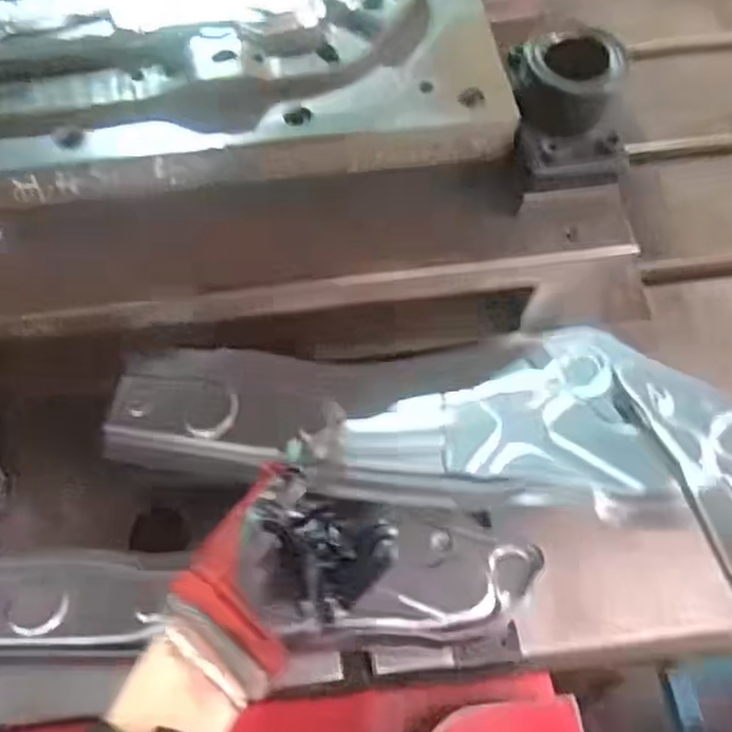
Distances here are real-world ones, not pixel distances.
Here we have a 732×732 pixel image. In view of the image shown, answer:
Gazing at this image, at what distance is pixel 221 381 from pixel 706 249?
0.517 metres

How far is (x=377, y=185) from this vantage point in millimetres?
575

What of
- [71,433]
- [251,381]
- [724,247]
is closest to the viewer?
[251,381]

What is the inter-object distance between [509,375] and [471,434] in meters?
0.054

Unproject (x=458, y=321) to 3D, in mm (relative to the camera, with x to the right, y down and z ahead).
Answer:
(73, -36, 638)

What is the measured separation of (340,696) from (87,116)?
18.73 inches

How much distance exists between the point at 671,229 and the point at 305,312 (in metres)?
0.419

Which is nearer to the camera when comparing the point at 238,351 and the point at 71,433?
the point at 238,351

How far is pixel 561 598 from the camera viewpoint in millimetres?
633

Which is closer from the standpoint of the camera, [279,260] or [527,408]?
[527,408]

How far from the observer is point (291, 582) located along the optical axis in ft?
1.527

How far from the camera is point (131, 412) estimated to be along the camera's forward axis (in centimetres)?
56.5

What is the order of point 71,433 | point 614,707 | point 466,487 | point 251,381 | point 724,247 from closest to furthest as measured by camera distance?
point 466,487, point 251,381, point 71,433, point 724,247, point 614,707

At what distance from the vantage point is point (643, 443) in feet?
1.591

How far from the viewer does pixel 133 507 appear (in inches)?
24.62

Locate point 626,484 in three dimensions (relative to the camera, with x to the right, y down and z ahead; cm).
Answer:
(15.5, 7.1, 48.1)

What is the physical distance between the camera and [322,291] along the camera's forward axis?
59.7 cm

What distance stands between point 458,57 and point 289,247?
0.185 m

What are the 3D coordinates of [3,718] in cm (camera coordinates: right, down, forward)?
(-28.5, 27.8, 57.8)

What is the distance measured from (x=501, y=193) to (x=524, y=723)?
0.378 meters

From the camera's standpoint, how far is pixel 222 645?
1.398ft

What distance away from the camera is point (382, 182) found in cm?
57.5

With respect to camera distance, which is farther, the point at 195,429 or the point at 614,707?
the point at 614,707
